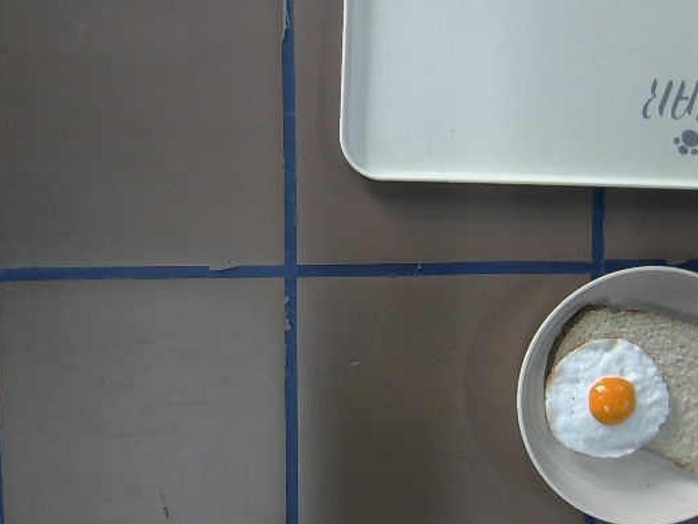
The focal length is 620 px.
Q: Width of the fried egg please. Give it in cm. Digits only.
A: 9.2
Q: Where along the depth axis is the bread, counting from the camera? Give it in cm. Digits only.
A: 47.7
